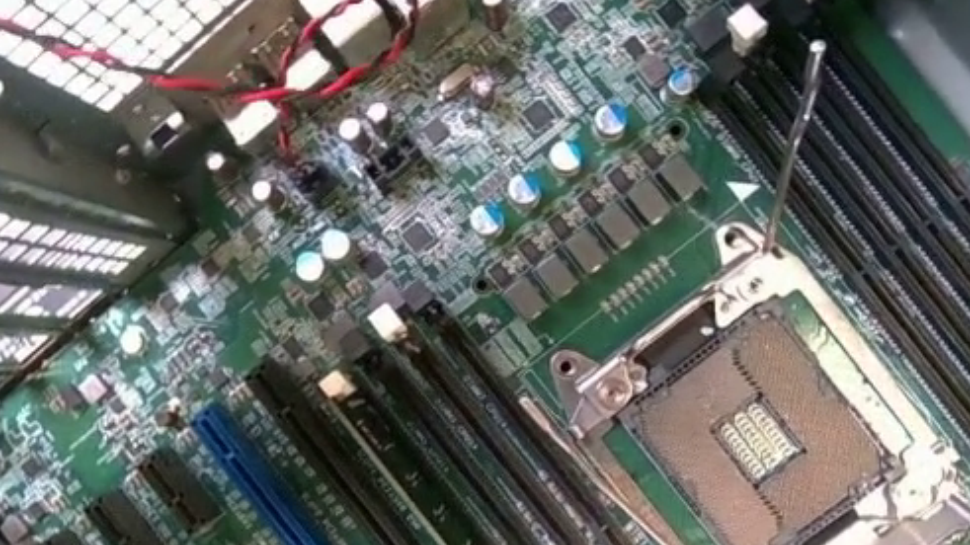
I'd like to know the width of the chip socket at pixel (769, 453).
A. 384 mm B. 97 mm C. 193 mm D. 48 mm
D
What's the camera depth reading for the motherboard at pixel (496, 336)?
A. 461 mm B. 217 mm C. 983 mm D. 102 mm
B
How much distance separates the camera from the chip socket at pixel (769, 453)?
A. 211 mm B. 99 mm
A
